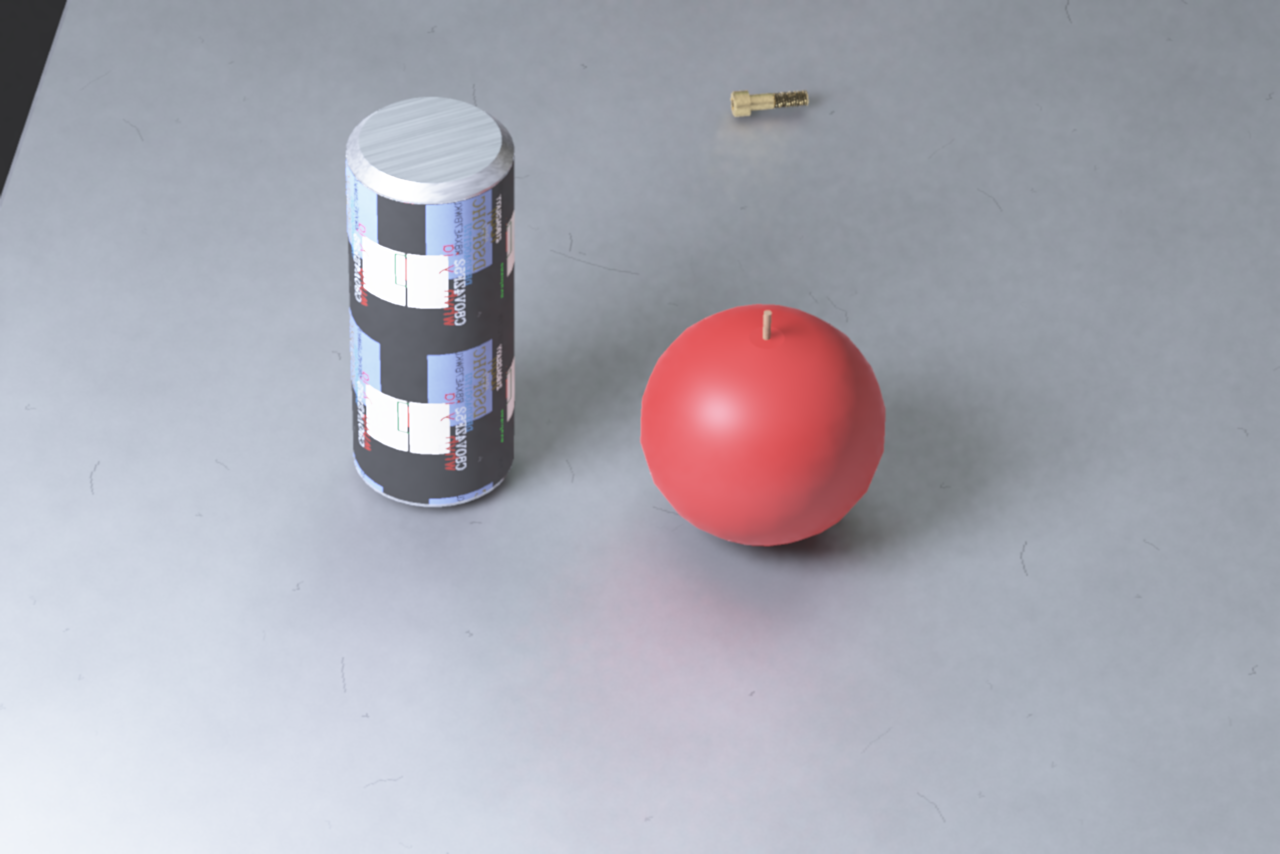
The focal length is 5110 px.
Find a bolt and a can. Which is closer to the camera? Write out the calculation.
Bolt: pixel (765, 101), depth: about 183.5 cm
Can: pixel (431, 300), depth: about 161.2 cm
Depths: 161.2 < 183.5
Answer: can
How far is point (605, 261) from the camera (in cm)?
177.4
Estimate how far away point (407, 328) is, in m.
1.621
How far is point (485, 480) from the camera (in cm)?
167.0
